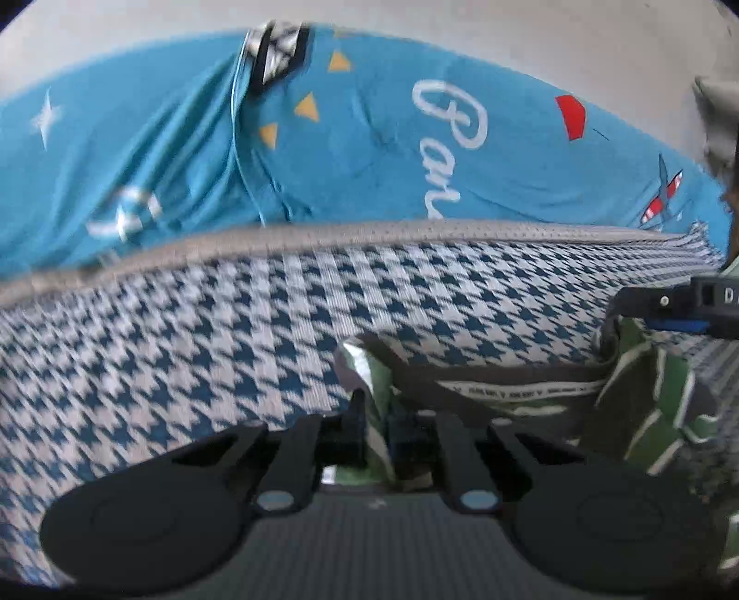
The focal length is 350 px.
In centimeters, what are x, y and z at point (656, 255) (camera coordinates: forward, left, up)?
(38.1, -41.3, 9.4)

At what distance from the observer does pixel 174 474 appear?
2.37 inches

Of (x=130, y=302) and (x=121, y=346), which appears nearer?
(x=121, y=346)

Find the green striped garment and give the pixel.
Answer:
(647, 406)

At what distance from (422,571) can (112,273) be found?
0.272 metres

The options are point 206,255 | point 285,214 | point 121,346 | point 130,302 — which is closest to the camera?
point 121,346

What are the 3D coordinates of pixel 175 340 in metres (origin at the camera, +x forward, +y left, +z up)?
(0.177, 0.118, -0.013)

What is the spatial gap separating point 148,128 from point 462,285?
0.864ft

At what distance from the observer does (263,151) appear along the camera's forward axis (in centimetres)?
22.5

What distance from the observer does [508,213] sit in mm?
324

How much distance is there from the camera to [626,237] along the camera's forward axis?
38.1 centimetres

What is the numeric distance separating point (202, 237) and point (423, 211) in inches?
7.43

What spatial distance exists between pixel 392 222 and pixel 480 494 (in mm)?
249

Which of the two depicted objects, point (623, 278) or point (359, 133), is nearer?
point (359, 133)

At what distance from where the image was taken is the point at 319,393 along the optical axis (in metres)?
0.172

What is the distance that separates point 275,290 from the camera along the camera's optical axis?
0.710ft

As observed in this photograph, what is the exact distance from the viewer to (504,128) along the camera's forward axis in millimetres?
280

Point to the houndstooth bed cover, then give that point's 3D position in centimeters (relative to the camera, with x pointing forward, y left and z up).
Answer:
(231, 333), at (18.8, 8.5, -0.9)

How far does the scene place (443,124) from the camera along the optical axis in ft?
0.855
